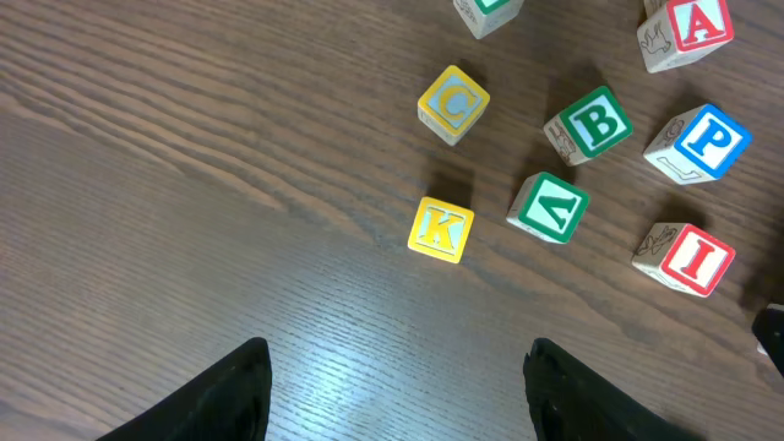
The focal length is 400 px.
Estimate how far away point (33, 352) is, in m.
0.27
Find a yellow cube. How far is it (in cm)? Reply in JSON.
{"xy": [453, 103], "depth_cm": 21.8}
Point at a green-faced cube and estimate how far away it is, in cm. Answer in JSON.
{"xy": [589, 128], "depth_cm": 21.3}
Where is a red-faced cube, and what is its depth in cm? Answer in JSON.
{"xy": [684, 257], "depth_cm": 20.9}
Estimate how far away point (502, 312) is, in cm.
24.5
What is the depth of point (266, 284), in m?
0.26
